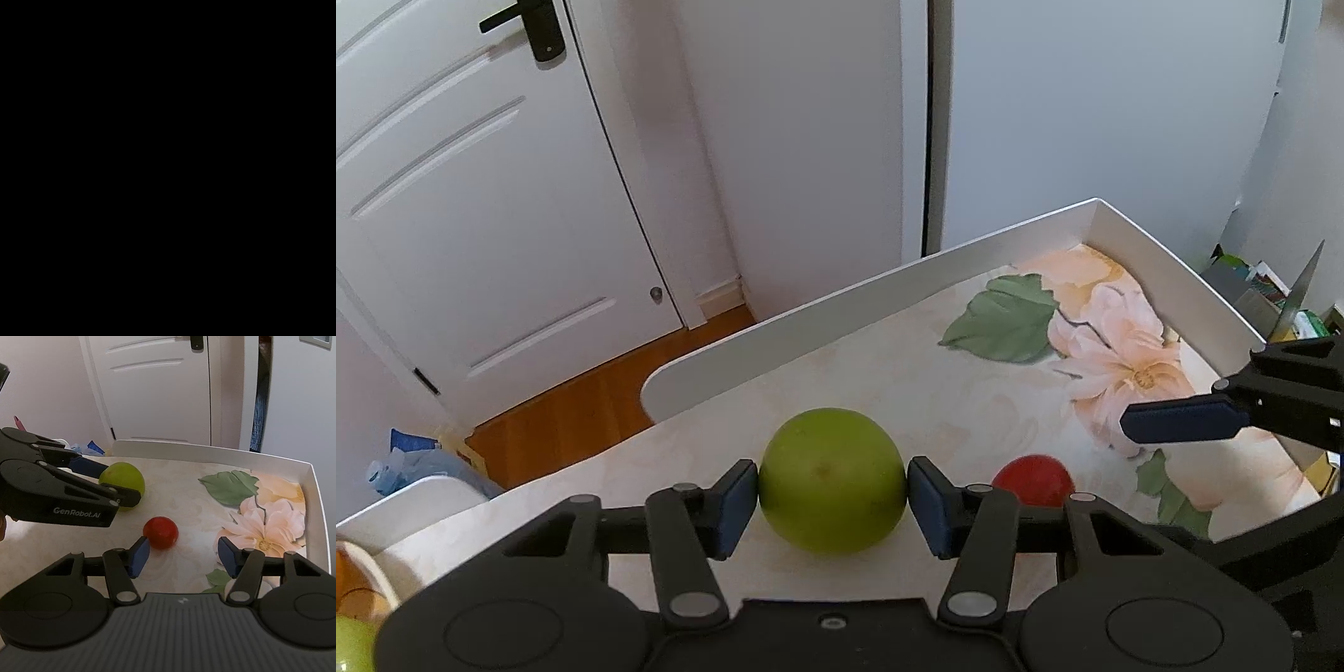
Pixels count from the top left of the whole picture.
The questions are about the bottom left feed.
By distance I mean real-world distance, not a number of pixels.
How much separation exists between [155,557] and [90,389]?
4.459 feet

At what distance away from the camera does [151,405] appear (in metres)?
1.107

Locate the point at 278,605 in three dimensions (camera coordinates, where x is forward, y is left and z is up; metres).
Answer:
(0.047, -0.034, -0.033)

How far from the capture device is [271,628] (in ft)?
0.128

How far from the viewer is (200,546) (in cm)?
17.9

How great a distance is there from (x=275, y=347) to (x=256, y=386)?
0.211 feet

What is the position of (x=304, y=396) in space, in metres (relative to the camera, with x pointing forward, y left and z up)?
(0.175, -0.177, 0.141)

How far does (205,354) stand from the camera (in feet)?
2.468

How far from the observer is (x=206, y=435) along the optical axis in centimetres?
115.1

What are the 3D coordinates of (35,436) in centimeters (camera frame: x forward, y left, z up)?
(15.6, 13.9, 6.7)

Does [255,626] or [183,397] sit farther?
[183,397]

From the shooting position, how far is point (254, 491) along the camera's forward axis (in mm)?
200

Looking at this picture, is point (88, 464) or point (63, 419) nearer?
point (88, 464)

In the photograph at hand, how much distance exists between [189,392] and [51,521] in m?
1.086

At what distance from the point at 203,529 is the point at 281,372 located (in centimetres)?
21.7

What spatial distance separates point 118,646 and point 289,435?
11.89 inches

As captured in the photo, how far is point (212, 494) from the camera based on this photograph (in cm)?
21.6

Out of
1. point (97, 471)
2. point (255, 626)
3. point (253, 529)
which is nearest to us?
point (255, 626)

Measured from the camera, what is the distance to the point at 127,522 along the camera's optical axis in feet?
0.689

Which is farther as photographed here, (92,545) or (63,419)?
(63,419)

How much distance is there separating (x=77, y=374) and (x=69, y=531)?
1.234 meters

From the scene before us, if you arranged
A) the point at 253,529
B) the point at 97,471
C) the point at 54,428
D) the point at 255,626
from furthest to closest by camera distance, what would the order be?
the point at 54,428 → the point at 97,471 → the point at 253,529 → the point at 255,626

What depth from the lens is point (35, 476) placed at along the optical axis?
0.329ft
